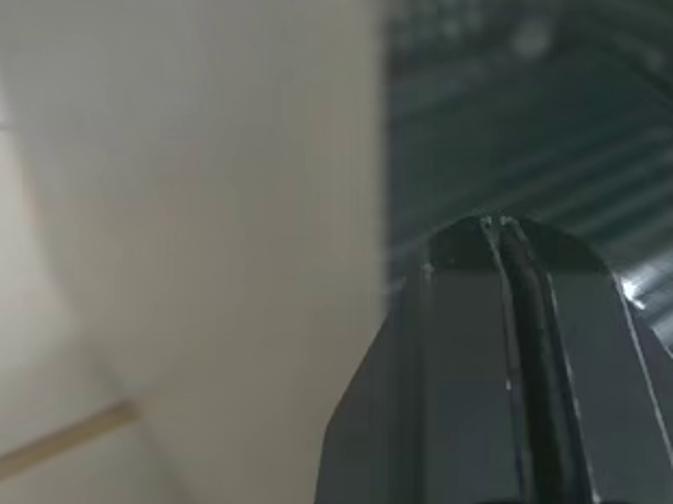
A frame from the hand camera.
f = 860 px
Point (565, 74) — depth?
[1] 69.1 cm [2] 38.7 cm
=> [2] 38.7 cm
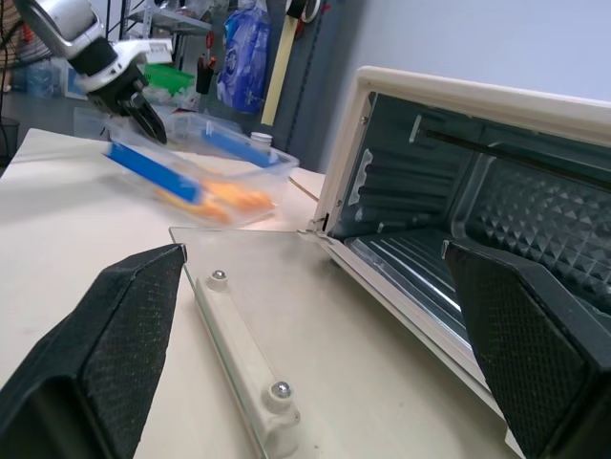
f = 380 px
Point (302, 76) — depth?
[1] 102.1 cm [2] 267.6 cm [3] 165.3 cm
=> [1] 102.1 cm
